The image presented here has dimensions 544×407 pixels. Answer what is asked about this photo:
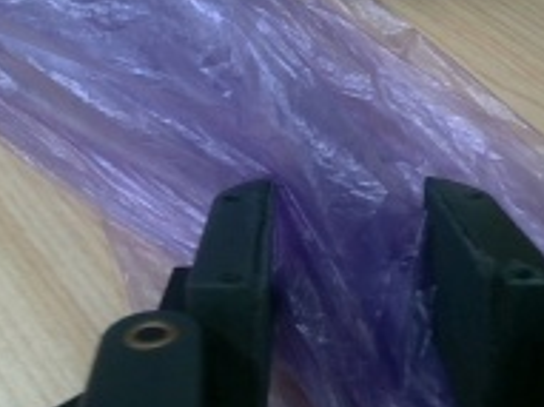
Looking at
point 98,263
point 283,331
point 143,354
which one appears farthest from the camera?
point 98,263

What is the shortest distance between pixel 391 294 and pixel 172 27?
7.3 cm

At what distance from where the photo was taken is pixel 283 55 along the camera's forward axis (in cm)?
12.2

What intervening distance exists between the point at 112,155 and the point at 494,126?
0.071 m

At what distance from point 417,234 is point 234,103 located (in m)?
0.042

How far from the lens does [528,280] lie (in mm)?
69

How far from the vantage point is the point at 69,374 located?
0.348 feet

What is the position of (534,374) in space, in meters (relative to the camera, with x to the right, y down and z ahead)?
(0.030, 0.020, 0.071)

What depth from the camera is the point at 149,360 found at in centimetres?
6.4

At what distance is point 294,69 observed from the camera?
0.119m

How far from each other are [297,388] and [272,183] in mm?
31

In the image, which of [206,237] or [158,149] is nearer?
[206,237]

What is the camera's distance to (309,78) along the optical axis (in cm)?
11.8

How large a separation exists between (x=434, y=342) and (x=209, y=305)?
0.121 ft

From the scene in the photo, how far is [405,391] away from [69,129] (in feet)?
0.244

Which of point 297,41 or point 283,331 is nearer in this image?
point 283,331

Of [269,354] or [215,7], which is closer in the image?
[269,354]

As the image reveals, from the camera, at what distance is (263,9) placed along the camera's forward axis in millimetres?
131

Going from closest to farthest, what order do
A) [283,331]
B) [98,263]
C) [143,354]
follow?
[143,354]
[283,331]
[98,263]

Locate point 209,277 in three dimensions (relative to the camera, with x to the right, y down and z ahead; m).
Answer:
(-0.007, 0.009, 0.073)

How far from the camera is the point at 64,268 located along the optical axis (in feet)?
0.378

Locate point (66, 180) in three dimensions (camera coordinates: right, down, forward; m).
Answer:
(-0.036, -0.004, 0.111)

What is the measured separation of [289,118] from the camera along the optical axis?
0.111m
